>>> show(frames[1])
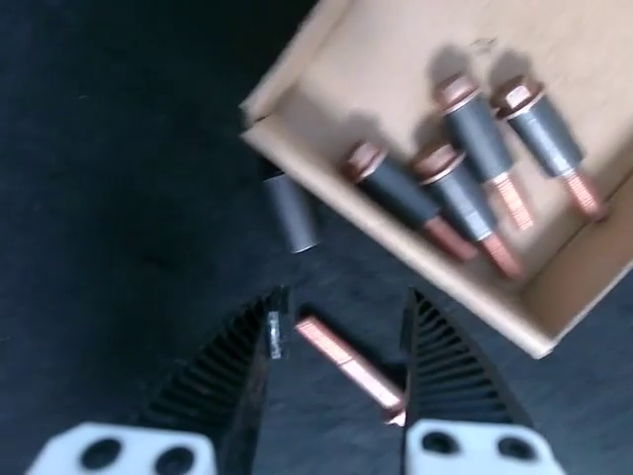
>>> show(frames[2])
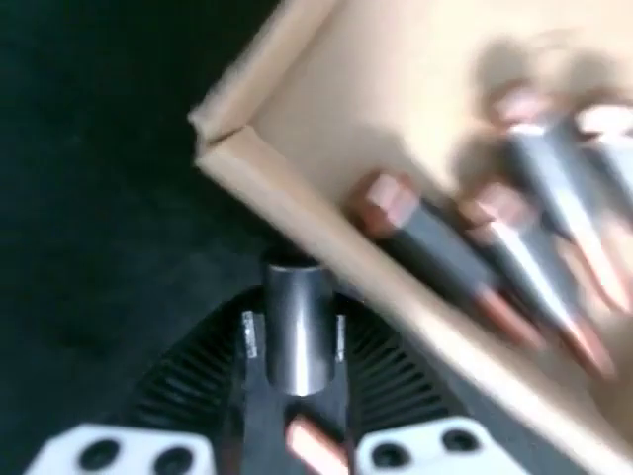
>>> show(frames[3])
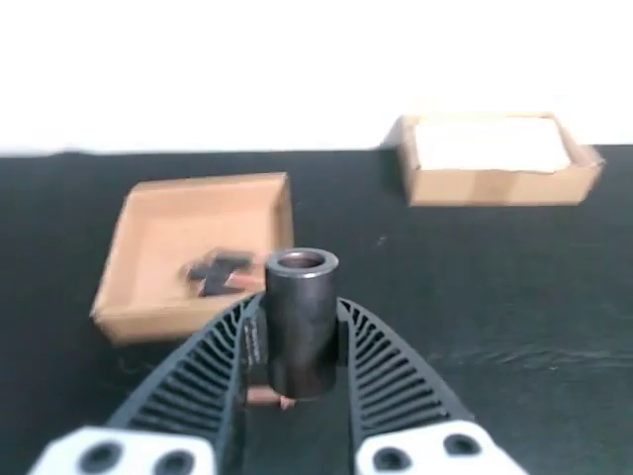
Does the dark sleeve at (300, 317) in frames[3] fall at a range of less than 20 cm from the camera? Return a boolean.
true
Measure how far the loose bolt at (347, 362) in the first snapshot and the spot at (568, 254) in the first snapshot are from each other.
12.2 cm
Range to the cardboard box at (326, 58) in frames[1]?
19.7 cm
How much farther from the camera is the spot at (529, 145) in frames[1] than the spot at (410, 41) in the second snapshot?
6.4 cm
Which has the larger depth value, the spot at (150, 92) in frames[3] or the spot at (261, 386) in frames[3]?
the spot at (150, 92) in frames[3]
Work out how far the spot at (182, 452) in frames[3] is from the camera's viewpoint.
7.3 cm
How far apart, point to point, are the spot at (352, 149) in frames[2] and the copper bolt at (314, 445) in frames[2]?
10.8 cm
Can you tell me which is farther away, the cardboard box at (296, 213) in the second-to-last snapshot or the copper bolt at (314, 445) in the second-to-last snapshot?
the copper bolt
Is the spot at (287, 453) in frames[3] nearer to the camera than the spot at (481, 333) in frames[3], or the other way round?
the spot at (287, 453) in frames[3]
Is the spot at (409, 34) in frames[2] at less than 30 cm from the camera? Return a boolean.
true
